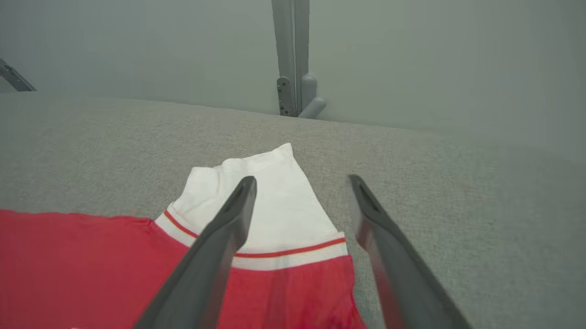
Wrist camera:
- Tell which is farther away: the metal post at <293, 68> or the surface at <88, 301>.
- the metal post at <293, 68>
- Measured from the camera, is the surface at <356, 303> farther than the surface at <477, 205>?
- no
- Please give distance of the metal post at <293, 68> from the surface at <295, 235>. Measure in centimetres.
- 45.3 centimeters
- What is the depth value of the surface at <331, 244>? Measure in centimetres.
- 19.1 centimeters
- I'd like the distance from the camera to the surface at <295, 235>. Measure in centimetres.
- 19.7 centimeters
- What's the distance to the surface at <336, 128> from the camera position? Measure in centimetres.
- 29.4 centimeters
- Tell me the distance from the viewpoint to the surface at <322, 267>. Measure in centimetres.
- 18.1 centimeters
